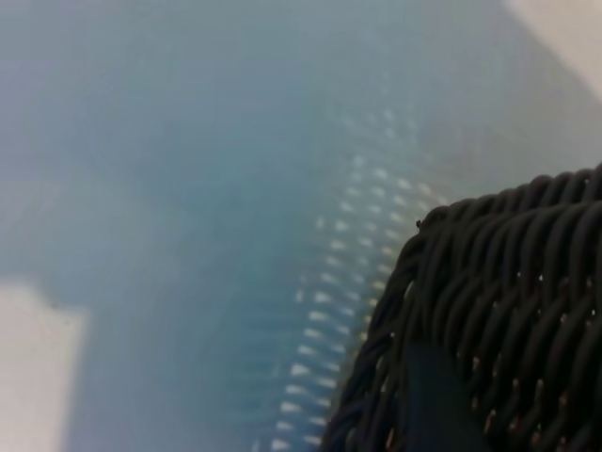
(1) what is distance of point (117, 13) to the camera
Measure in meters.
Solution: 0.097
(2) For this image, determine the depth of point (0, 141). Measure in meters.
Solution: 0.084
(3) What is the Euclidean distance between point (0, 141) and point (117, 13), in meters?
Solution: 0.034
